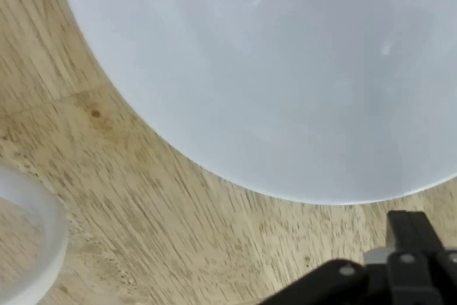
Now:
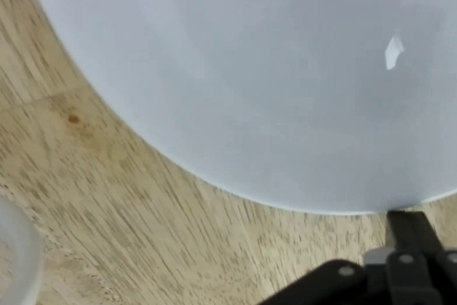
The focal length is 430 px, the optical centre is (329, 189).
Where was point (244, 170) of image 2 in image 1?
[244, 158]
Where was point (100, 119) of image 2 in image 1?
[118, 114]
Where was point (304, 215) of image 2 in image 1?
[301, 205]
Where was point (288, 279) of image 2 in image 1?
[288, 266]
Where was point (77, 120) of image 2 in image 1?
[98, 115]
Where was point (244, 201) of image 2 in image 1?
[246, 191]
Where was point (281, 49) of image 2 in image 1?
[274, 49]
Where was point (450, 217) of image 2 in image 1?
[438, 206]
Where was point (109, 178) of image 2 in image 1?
[126, 168]
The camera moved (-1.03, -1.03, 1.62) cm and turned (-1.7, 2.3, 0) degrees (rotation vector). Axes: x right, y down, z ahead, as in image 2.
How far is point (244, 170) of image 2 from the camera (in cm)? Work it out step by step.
Same point in image 1: (244, 158)
Lens distortion: small
With the camera's turn undone = (244, 158) rotated by (1.7, -2.3, 0) degrees = (226, 145)
Parallax in y = 145 - 170 = -25 px
Pixels from centre = 145 - 189 = -44 px
Depth = (focal length · move down - pixels from centre · move ahead) / parallax = (430 · (-1.03) - (-44) · 1.62) / (-25) = (-442.9 - (-71.28)) / (-25) = -371.62 / (-25) = 14.9 cm
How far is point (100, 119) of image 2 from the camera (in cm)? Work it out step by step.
Same point in image 1: (118, 114)
Lens distortion: small
With the camera's turn undone = (118, 114) rotated by (1.7, -2.3, 0) degrees = (95, 99)
Parallax in y = 99 - 119 = -20 px
Pixels from centre = 99 - 189 = -90 px
Depth = (focal length · move down - pixels from centre · move ahead) / parallax = (430 · (-1.03) - (-90) · 1.62) / (-20) = (-442.9 - (-145.8)) / (-20) = -297.1 / (-20) = 14.9 cm
